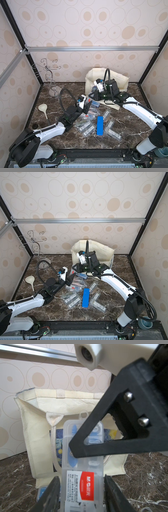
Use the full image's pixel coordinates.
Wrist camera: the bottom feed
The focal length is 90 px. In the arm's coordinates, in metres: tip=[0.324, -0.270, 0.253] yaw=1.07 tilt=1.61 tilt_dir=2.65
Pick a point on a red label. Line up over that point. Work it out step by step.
Red label: at (83, 475)
Spot straight below the gripper: (81, 481)
Offset right in the picture ≈ 0.001 m
Offset up in the picture ≈ -0.002 m
Picture right, in the arm's axes = (cos(yaw), sin(yaw)) = (cos(1.07), sin(1.07)) = (0.480, 0.877)
Picture up, in the arm's axes = (-sin(yaw), cos(yaw)) = (-0.877, 0.480)
Move = offset right · picture right + offset up · picture up = 0.001 · (0.480, 0.877) + (-0.002) · (-0.877, 0.480) = (0.002, 0.000) m
Target = tip + move = (0.324, -0.270) + (0.002, 0.000) = (0.326, -0.270) m
Distance to move = √(0.002² + 0.000²) = 0.002 m
Lined up already (within 0.02 m)? 0.002 < 0.02, so yes
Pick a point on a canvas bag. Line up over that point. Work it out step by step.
Canvas bag: at (35, 431)
Spot straight below the gripper: (81, 481)
Offset right in the picture ≈ -0.118 m
Offset up in the picture ≈ 0.153 m
Picture right, in the arm's axes = (cos(yaw), sin(yaw)) = (cos(1.07), sin(1.07)) = (0.480, 0.877)
Picture up, in the arm's axes = (-sin(yaw), cos(yaw)) = (-0.877, 0.480)
Move = offset right · picture right + offset up · picture up = -0.118 · (0.480, 0.877) + 0.153 · (-0.877, 0.480) = (-0.191, -0.030) m
Target = tip + move = (0.324, -0.270) + (-0.191, -0.030) = (0.133, -0.300) m
Distance to move = √((-0.191)² + (-0.030)²) = 0.193 m
Lined up already (within 0.02 m)? 0.193 ≥ 0.02, so no
